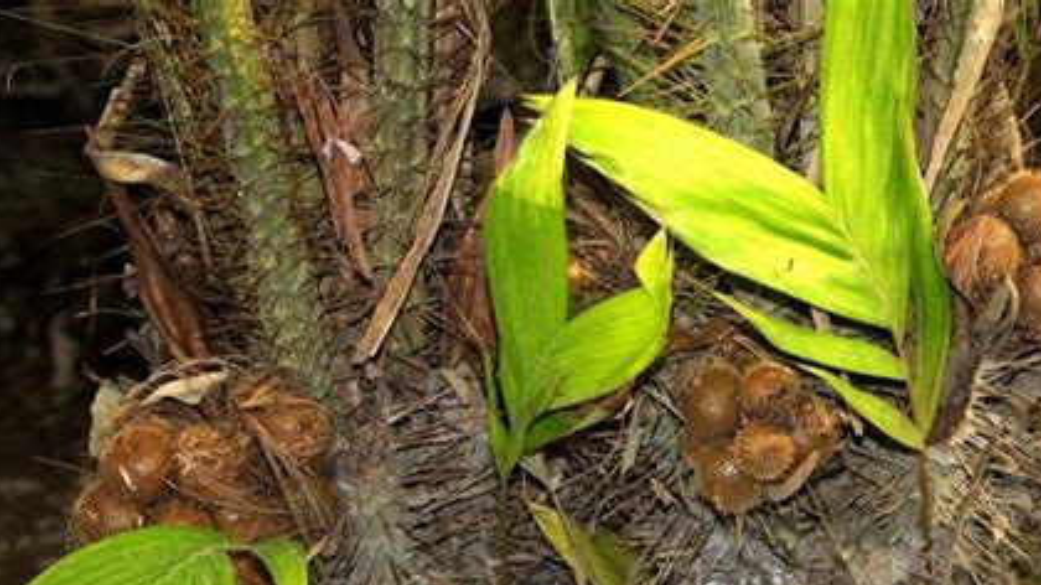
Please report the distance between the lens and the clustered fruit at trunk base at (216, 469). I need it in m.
About 2.072 meters

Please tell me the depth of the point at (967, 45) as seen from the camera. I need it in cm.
About 202.3 centimeters

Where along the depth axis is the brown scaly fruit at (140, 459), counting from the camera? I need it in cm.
About 206.3 centimeters

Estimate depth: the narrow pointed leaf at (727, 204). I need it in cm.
About 190.8 centimeters

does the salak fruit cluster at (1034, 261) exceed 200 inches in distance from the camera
No

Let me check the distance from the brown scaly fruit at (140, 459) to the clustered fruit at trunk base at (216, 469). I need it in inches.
About 2.1 inches

